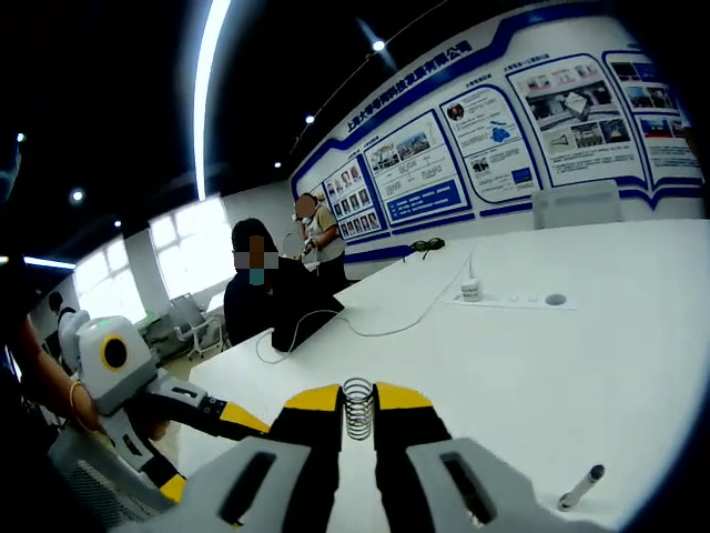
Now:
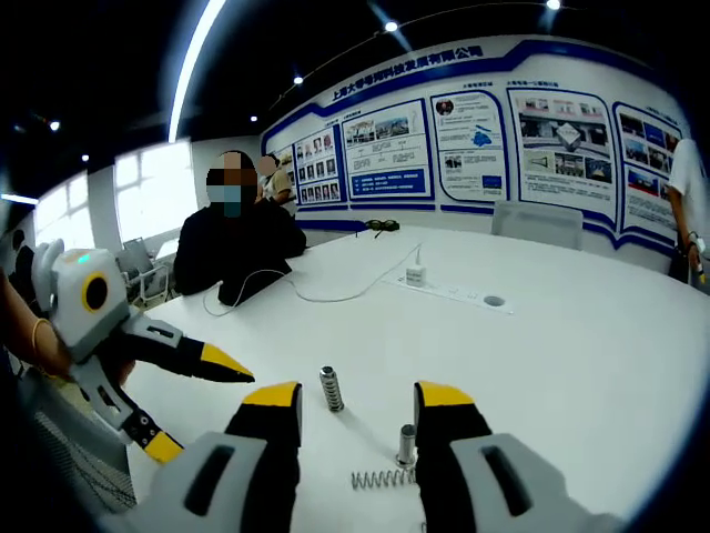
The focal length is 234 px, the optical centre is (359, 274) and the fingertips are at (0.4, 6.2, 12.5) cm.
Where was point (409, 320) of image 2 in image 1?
[474, 339]
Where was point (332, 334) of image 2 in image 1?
[395, 369]
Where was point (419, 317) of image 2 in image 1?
[484, 334]
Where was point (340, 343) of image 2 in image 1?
[407, 374]
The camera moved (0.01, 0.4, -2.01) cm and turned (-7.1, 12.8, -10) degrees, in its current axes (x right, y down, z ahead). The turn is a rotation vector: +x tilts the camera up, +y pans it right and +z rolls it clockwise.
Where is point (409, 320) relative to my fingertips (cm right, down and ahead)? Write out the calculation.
In image 1: (474, 339)
Lens distortion: too large to triangulate
Estimated depth ≈ 36.5 cm
Right of the camera ≈ 8.2 cm
Down from the camera ≈ 7.3 cm
From the fingertips = (right, down, depth) − fingertips = (8.2, 7.3, 36.5) − (0.4, 6.2, 12.5) = (7.8, 1.1, 24.0) cm
Between the fingers? no
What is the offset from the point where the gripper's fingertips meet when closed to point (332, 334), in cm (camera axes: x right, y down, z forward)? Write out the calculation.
In image 1: (395, 369)
Lens distortion: small
Without the rotation = (395, 369) rotated by (7.1, -12.8, 10) degrees = (328, 337)
Shift in x = 328 − 332 = -4 px, too small to triangulate
Estimated depth ≈ 34.9 cm
Right of the camera ≈ -4.1 cm
Down from the camera ≈ 9.2 cm
From the fingertips = (right, down, depth) − fingertips = (-4.1, 9.2, 34.9) − (0.4, 6.2, 12.5) = (-4.5, 3.0, 22.4) cm
Between the fingers? no
